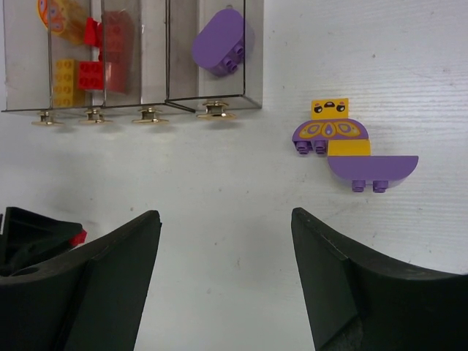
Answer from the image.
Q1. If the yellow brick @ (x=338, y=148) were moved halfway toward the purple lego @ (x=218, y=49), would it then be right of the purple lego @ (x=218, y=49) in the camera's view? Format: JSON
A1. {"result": "yes"}

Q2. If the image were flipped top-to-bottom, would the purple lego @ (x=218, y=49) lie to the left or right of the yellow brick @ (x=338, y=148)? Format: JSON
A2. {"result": "left"}

